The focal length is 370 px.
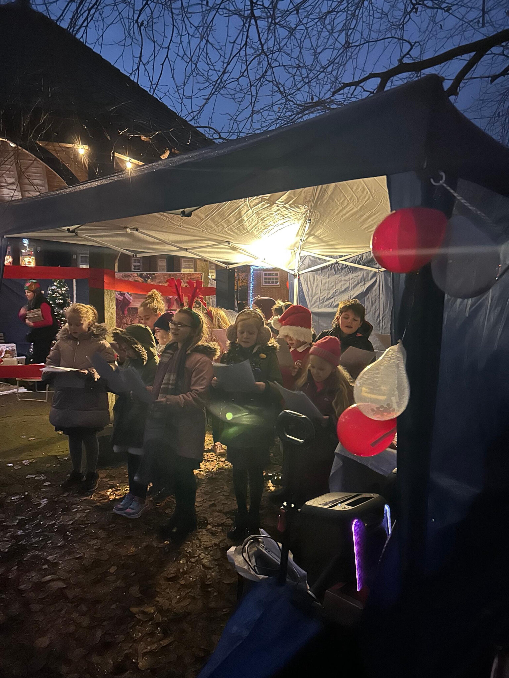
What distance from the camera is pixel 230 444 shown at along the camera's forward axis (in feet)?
8.64

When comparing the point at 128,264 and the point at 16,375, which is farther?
the point at 128,264

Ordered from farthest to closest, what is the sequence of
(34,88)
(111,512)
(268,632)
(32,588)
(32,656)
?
(34,88) > (111,512) > (32,588) > (32,656) > (268,632)

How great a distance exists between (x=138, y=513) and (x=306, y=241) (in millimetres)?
4322

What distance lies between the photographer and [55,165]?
7746 mm

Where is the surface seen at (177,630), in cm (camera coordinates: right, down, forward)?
(-41, 155, 196)

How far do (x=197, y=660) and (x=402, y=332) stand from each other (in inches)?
72.0

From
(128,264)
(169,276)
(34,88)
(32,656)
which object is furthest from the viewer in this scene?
(128,264)

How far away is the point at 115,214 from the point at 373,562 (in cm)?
223

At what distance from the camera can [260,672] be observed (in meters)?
1.30

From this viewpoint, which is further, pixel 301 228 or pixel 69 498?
pixel 301 228

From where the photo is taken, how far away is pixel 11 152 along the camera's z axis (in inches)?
170

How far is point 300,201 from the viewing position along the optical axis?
12.6 ft

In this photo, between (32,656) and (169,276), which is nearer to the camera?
(32,656)

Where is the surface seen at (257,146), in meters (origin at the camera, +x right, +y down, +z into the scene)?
(0.01, -0.89, 1.71)

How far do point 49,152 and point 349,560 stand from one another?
812 cm

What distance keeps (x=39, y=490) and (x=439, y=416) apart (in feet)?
11.7

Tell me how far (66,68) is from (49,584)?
3960 mm

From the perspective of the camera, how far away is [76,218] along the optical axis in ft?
7.52

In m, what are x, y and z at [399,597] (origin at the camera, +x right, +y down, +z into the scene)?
(0.55, 0.99, 1.41)

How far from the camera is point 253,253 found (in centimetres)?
629

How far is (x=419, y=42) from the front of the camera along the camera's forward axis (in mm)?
3193

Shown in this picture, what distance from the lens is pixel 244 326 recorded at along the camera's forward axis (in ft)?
9.16
